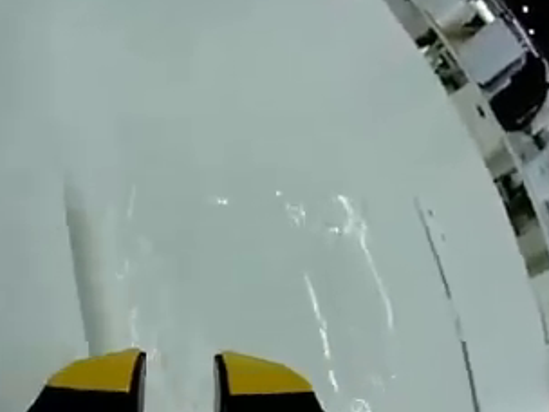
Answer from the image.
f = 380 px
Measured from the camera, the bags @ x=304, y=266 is 9.7 inches away.
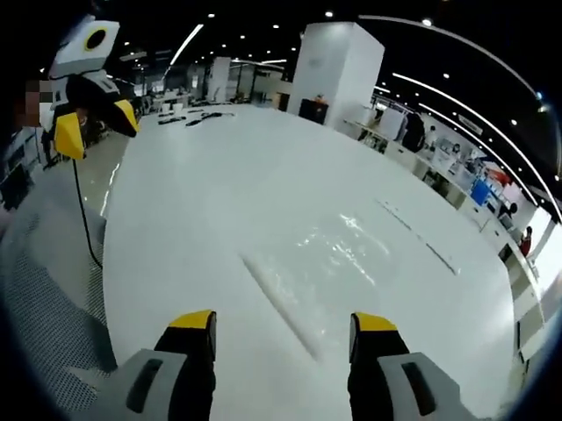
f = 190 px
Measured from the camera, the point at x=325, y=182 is 17.5 inches away.
